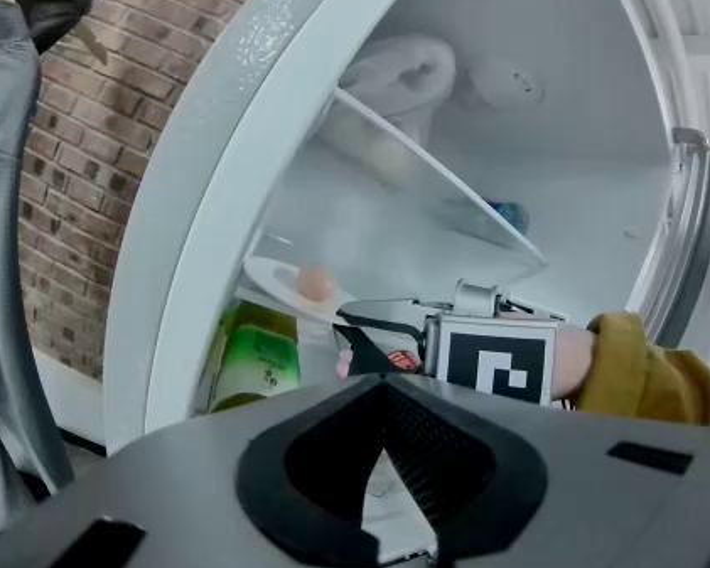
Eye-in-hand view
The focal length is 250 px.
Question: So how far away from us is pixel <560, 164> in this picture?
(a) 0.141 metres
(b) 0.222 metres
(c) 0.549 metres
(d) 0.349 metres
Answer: (d) 0.349 metres

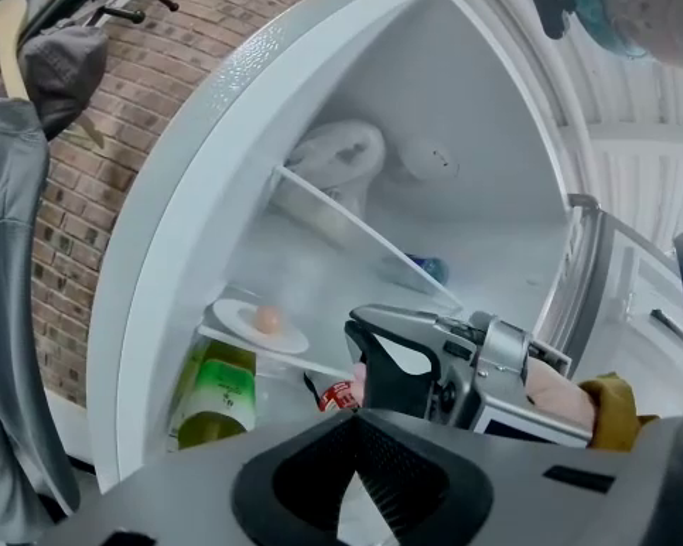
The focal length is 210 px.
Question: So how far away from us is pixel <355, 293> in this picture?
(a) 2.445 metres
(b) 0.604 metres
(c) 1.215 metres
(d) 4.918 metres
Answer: (b) 0.604 metres

